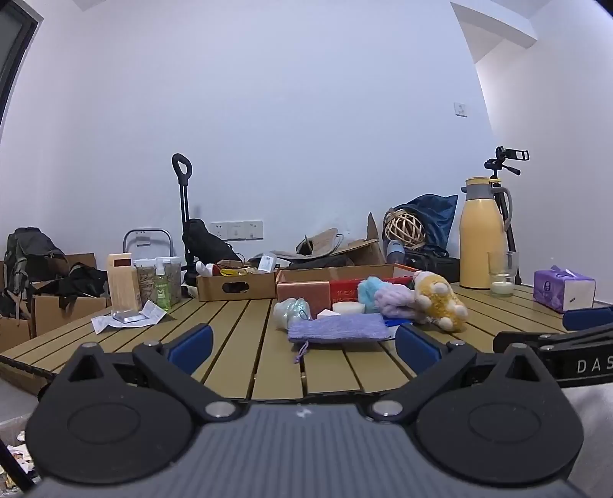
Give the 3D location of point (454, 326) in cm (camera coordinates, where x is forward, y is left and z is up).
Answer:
(39.4, -23.3, -11.0)

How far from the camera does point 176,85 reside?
1247mm

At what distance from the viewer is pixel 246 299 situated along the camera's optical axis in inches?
25.72

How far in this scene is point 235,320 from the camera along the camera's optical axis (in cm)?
46.9

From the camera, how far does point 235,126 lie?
1286 millimetres

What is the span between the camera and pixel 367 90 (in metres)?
1.288

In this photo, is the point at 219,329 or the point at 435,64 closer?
the point at 219,329

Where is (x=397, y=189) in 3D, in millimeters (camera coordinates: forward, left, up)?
(1329, -453, 325)

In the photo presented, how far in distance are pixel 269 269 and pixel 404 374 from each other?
1.613ft

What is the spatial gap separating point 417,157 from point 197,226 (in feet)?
3.612

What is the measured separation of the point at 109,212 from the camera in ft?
4.207

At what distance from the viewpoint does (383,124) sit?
1.305 metres

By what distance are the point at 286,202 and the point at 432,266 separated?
2.470 ft

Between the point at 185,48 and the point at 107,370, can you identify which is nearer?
the point at 107,370

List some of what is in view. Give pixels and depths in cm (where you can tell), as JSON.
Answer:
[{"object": "slatted table", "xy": [237, 337], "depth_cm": 39.2}, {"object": "blue puff", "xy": [371, 293], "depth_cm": 51.0}, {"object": "white sponge", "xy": [348, 307]}, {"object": "yellow thermos", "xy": [483, 233], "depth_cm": 66.2}, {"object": "purple drawstring pouch", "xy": [337, 329], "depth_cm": 36.7}, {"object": "red open box", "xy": [345, 285], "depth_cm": 54.8}]

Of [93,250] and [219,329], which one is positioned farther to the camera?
[93,250]

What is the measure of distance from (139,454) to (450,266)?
0.927 meters

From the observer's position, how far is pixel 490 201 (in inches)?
26.05
